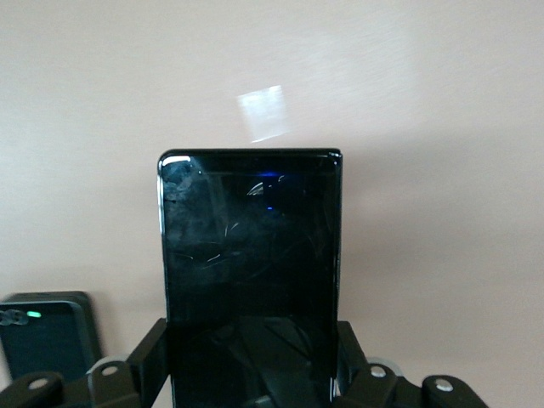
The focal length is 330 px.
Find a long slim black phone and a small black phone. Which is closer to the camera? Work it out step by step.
Long slim black phone: pixel (250, 217), depth ≈ 12.3 cm
Small black phone: pixel (48, 327), depth ≈ 24.5 cm
Comparison: 12.3 < 24.5
Answer: long slim black phone
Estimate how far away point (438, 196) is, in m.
0.21
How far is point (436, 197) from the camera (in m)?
0.21
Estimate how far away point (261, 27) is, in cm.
19.5
